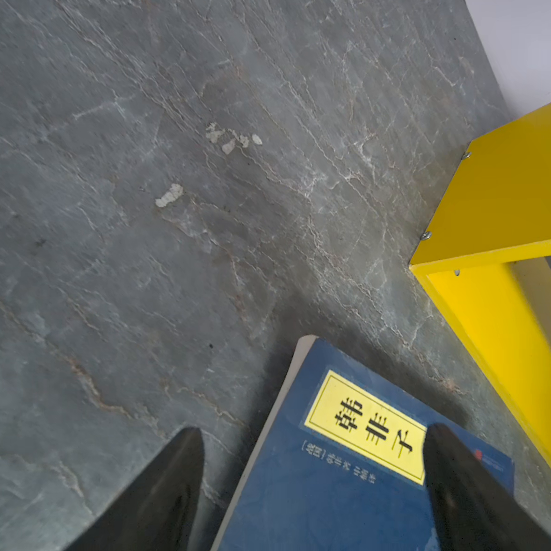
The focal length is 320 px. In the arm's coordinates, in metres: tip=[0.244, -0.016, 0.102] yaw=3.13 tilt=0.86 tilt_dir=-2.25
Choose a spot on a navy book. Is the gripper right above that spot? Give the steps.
Navy book: pixel (331, 489)
Where the gripper would land: (201, 395)
Error right in the picture ≈ 0.061 m
Error up in the picture ≈ -0.047 m
Picture right, in the arm's axes = (cos(yaw), sin(yaw)) = (cos(3.13), sin(3.13)) = (-1.000, 0.012)
Picture up, in the arm's axes = (-sin(yaw), cos(yaw)) = (-0.012, -1.000)
Move = error right · picture right + error up · picture up = 0.061 · (-1.000, 0.012) + (-0.047) · (-0.012, -1.000) = (-0.060, 0.048) m
Target = tip + move = (0.244, -0.016) + (-0.060, 0.048) = (0.184, 0.032) m
Distance to move = √((-0.060)² + 0.048²) = 0.077 m
Lined up (within 0.02 m)? 0.077 ≥ 0.02, so no
